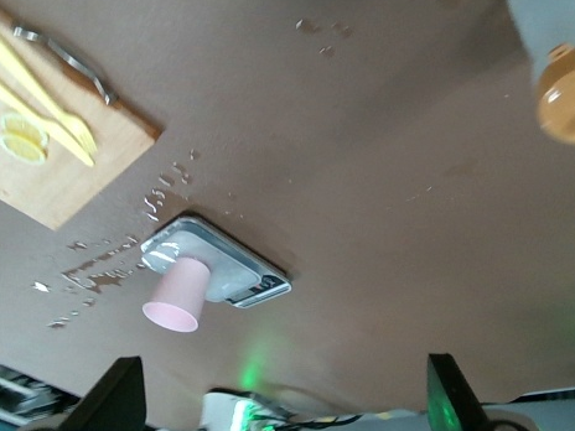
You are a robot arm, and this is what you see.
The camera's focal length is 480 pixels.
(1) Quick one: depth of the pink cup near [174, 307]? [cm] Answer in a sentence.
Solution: Looking through the camera, the pink cup near [174, 307] is about 61.5cm away.
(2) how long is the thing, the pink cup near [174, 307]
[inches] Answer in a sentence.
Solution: Along its longest axis, the pink cup near [174, 307] measures 3.9in.
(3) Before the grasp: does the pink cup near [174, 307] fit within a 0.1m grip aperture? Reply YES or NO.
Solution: YES.
